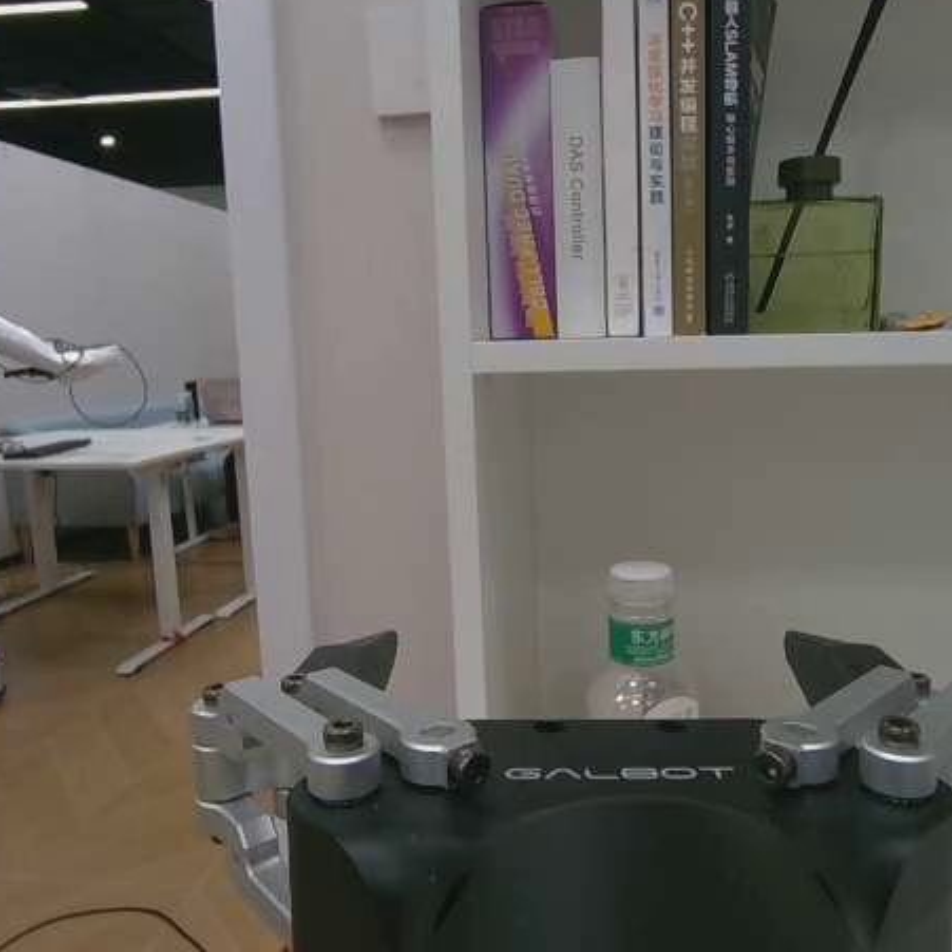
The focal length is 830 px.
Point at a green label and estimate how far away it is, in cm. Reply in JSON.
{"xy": [638, 644], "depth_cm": 50.2}
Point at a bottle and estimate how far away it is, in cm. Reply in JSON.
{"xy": [642, 687], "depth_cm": 50.4}
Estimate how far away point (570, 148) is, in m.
0.504
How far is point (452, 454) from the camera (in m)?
0.480
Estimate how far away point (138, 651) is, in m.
2.997
